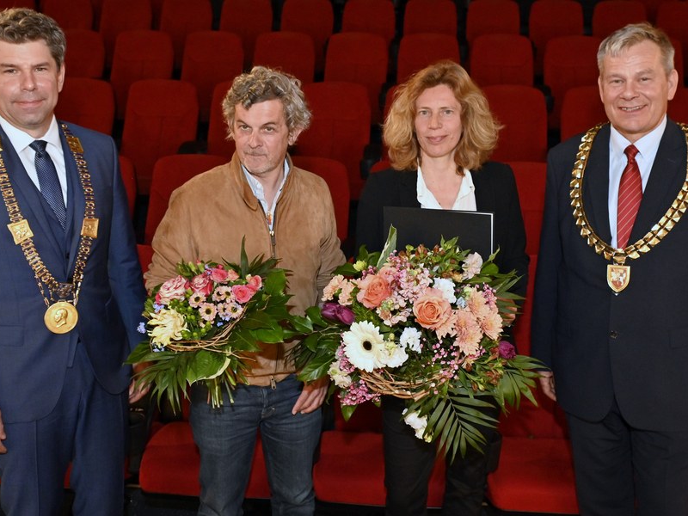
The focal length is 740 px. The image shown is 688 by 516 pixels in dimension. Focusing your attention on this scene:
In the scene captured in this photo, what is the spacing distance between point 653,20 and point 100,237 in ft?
17.3

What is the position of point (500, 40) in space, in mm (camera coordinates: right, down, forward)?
(1062, -1470, 5028)

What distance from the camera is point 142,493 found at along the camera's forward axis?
91.5 inches

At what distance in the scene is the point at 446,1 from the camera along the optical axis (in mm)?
5708

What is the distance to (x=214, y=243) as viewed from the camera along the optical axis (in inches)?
73.9

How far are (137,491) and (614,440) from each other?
5.66ft

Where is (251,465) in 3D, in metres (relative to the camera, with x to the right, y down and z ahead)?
(-0.25, 0.57, 2.01)

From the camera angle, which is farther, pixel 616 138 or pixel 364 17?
pixel 364 17

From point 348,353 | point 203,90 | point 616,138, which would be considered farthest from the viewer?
point 203,90

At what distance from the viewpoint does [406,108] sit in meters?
2.03

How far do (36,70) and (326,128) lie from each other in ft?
8.31

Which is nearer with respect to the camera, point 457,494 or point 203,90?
point 457,494

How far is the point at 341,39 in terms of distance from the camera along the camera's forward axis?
506 centimetres

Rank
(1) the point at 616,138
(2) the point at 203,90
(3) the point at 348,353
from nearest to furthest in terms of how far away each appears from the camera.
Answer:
(3) the point at 348,353, (1) the point at 616,138, (2) the point at 203,90

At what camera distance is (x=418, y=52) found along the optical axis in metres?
4.96

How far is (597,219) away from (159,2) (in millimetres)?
5158

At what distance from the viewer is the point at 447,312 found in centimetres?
156

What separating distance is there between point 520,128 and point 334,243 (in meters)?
2.39

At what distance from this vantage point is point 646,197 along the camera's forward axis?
184 centimetres

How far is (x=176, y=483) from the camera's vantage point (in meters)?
2.26

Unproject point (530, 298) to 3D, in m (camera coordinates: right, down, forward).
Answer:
(0.64, 0.14, 2.57)

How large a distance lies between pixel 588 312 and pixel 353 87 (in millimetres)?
2627

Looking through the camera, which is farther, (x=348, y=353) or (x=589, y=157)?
(x=589, y=157)
